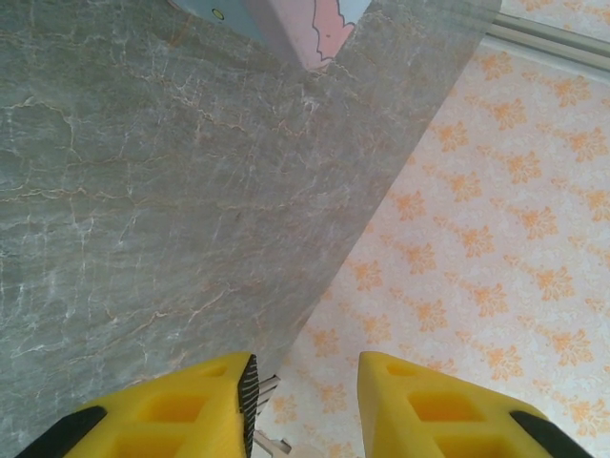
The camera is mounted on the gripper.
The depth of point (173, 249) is 0.24 m.
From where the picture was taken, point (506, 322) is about 0.58 m away.
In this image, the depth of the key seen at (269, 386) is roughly 0.64 m.
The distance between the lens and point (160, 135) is 0.19 m.
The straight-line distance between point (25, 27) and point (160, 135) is 0.07 m.
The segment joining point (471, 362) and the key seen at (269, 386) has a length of 0.33 m.
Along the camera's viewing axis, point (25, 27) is 0.12 m out.
